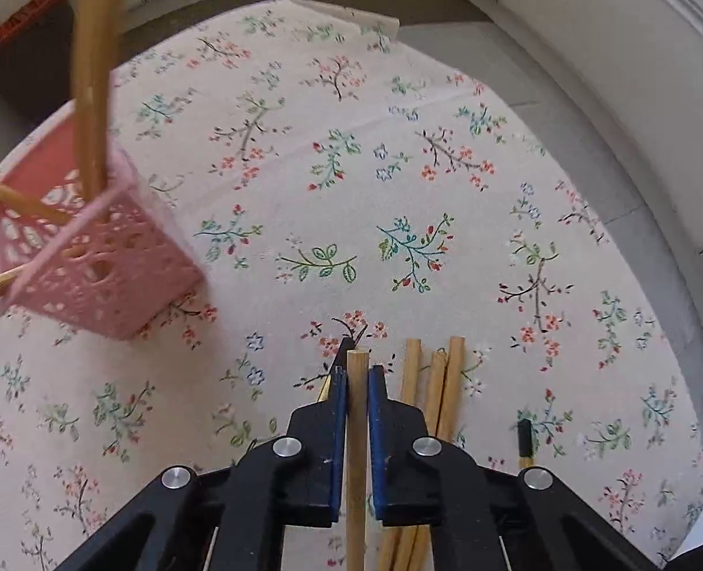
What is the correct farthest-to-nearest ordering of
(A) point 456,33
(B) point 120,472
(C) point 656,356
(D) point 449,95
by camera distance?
1. (A) point 456,33
2. (D) point 449,95
3. (C) point 656,356
4. (B) point 120,472

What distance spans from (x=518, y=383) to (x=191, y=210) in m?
0.221

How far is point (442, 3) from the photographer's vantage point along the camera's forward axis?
0.718 metres

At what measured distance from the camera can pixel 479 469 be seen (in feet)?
0.223

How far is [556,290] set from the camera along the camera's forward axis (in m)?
0.198

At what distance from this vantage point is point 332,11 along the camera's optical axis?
1.010 feet

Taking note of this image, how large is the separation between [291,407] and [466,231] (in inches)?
5.60

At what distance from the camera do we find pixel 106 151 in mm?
93

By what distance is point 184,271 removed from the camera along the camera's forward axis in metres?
0.173

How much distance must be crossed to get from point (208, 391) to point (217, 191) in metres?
0.122

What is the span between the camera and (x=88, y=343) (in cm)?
17.6

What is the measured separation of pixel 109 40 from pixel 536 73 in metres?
0.881

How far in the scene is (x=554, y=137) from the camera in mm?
581

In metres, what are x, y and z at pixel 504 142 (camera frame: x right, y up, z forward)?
(0.112, 0.107, 0.232)

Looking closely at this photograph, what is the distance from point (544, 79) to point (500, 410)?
31.88 inches

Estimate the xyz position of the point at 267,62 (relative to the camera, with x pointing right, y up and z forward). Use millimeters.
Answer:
(-69, 181, 244)

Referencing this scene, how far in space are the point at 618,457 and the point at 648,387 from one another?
0.055m

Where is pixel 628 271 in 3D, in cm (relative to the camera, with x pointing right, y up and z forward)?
(20.4, 1.2, 20.5)

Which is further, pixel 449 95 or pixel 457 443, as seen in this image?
pixel 449 95

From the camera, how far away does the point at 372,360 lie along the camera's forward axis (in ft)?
0.599

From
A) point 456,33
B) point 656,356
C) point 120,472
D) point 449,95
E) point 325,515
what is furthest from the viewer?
point 456,33

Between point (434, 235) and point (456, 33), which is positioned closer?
point (434, 235)
